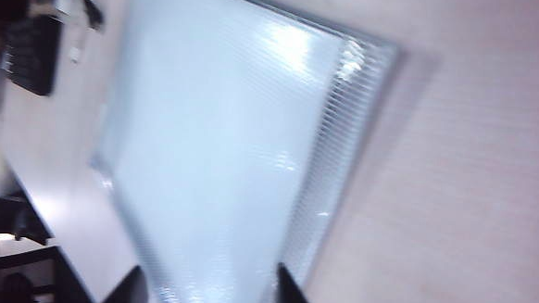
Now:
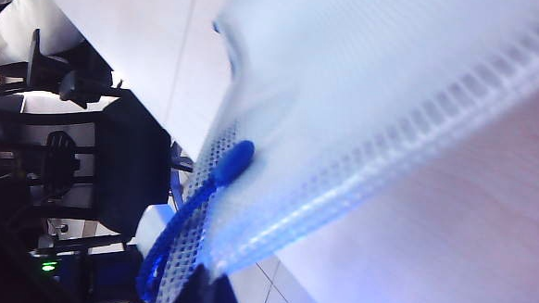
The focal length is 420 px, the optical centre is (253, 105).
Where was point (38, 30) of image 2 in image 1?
out of view
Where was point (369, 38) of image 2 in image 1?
[157, 158]
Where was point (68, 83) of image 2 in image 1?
[19, 222]
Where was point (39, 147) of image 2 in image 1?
out of view
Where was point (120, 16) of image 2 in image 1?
[40, 155]
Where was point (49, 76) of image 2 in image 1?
[4, 217]
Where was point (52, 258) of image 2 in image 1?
out of view
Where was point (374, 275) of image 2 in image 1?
out of view
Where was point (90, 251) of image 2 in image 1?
out of view
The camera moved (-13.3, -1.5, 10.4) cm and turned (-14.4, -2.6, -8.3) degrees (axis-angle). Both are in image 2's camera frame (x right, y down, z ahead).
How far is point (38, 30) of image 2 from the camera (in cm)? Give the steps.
Match in image 1: out of view, so can't triangulate
Estimated depth ~ 171.3 cm
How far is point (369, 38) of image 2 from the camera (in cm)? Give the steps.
Match in image 1: (157, 158)
Lens distortion: small
With the camera's turn undone = (157, 158) rotated by (14.4, 2.6, 8.3) degrees = (178, 39)
Disparity in x = 178 - 369 = -191 px
Pixels from centre = 178 - 253 = -75 px
Depth = (focal length * move right - pixels from centre * move ahead) / disparity = (420 * (-13.3) - (-75) * 10.4) / (-191) = (-5586 - (-780)) / (-191) = -4806 / (-191) = 25.2 cm
